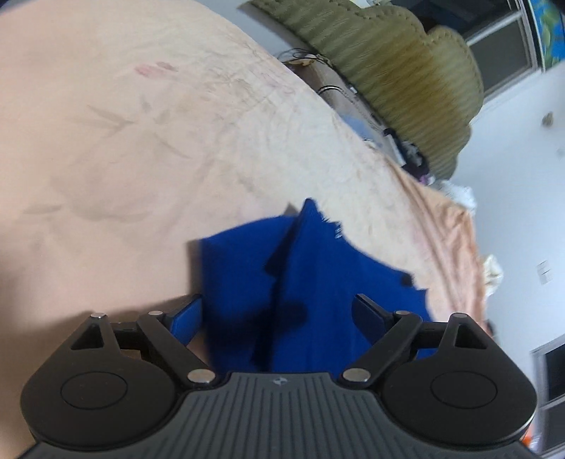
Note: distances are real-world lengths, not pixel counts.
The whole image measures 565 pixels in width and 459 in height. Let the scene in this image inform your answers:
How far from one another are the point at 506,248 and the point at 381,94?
64.88 inches

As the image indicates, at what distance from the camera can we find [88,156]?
0.124 meters

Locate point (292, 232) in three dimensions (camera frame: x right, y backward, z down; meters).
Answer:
(0.010, -0.213, -0.002)

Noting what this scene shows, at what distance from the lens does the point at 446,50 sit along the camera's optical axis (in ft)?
3.192

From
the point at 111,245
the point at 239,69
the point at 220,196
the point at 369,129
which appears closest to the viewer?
the point at 111,245

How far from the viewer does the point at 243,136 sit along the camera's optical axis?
0.246m

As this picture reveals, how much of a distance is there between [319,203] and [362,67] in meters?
1.238

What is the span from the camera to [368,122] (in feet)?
3.510

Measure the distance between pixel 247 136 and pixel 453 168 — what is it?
2.294 meters

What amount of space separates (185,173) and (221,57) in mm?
233

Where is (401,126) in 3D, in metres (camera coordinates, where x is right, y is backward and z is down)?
(0.794, -1.494, -0.709)

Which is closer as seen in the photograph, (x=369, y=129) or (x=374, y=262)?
(x=374, y=262)

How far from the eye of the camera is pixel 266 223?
202mm

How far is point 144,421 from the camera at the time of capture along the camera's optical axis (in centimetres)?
4.1

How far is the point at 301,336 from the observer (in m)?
0.156

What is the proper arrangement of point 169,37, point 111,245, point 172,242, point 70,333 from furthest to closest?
point 169,37 → point 172,242 → point 111,245 → point 70,333

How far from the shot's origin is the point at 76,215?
0.108 metres

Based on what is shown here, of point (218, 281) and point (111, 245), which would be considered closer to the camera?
point (111, 245)

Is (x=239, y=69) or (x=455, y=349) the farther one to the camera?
(x=239, y=69)

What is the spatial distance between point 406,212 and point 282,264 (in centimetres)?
52.6

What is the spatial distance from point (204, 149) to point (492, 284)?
46.98 inches

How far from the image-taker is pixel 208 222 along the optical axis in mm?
173

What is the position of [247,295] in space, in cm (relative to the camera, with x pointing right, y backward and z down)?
(-1.9, -15.6, 3.6)
